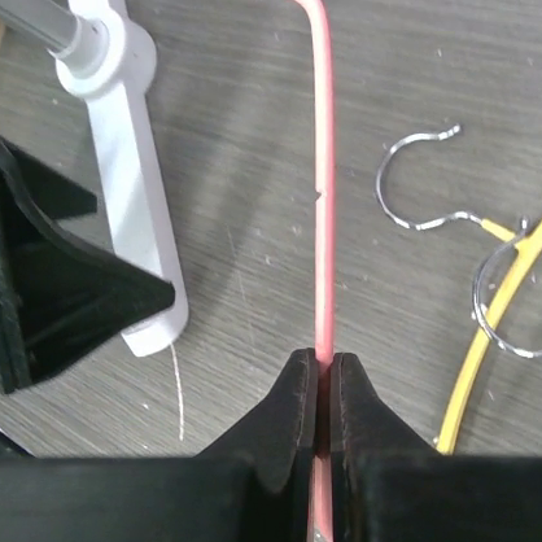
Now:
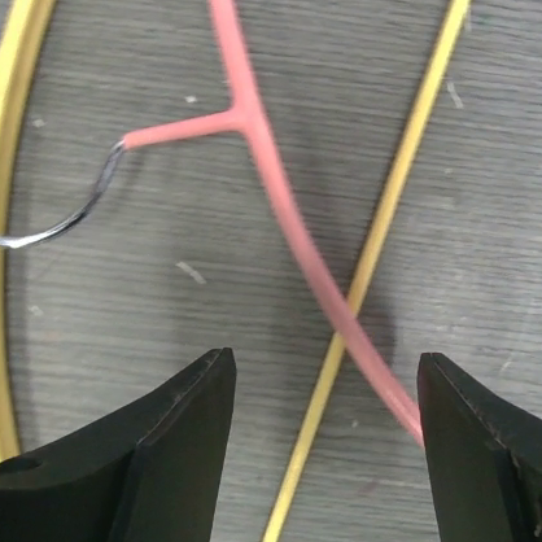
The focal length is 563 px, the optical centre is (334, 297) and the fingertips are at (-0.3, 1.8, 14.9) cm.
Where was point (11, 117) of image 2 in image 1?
[523, 273]
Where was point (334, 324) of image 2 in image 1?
out of view
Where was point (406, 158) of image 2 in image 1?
out of view
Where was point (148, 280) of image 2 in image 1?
out of view
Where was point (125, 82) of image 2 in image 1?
out of view
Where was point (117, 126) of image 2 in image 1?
out of view
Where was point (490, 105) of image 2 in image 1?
out of view
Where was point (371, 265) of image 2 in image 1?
out of view
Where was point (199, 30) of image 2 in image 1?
out of view
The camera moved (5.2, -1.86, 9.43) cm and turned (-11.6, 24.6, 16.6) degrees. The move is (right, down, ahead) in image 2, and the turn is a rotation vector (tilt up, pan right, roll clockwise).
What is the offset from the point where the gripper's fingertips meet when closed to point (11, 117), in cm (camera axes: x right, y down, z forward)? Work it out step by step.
In image 1: (523, 273)
Lens distortion: small
With the camera's turn undone = (523, 273) rotated by (11.6, -24.6, -16.6) degrees = (248, 141)
Disparity in x = 248 - 11 = 237 px
Pixels from centre = 248 - 334 = -86 px
Depth = (focal length × move right - pixels from centre × move ahead) / disparity = (563 × 5.2 - (-86) × 9.43) / 237 = (2927.6 - (-810.98)) / 237 = 3738.58 / 237 = 15.8 cm
Right of the camera = (x - centre x) × depth / focal length = (11 - 334) × 15.8 / 563 = -9.1 cm
Down from the camera = (y - centre y) × depth / focal length = (117 - 297) × 15.8 / 563 = -5.1 cm
From the fingertips = (right, down, depth) - fingertips = (-9.1, -5.1, 15.8) - (-0.3, 1.8, 14.9) = (-8.8, -6.9, 0.9) cm
Would closing now pinch that exact spot? no
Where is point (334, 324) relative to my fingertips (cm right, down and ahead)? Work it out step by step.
In image 1: out of view, so can't triangulate
Depth ≈ 17.1 cm
Right of the camera = (x - centre x) × depth / focal length = (334 - 334) × 17.1 / 563 = 0.0 cm
Down from the camera = (y - centre y) × depth / focal length = (324 - 297) × 17.1 / 563 = 0.8 cm
From the fingertips = (right, down, depth) - fingertips = (0.0, 0.8, 17.1) - (-0.3, 1.8, 14.9) = (0.3, -1.0, 2.2) cm
Would closing now pinch that exact spot? no
